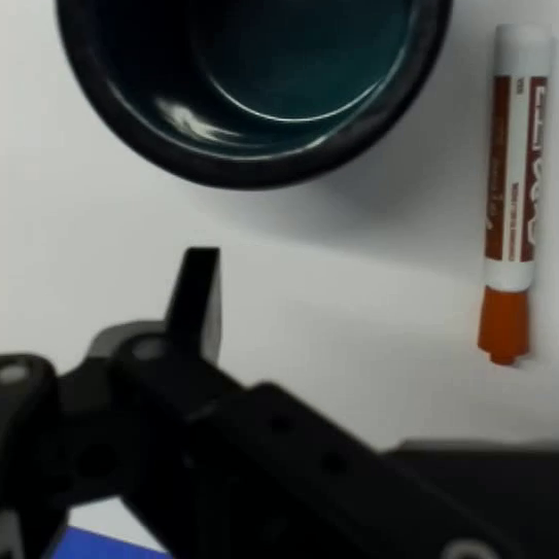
What's the z-distance of the marker from the camera? Round it.
Answer: 10 inches
How long is the marker from one end to the other? Round it.
Answer: 5 inches
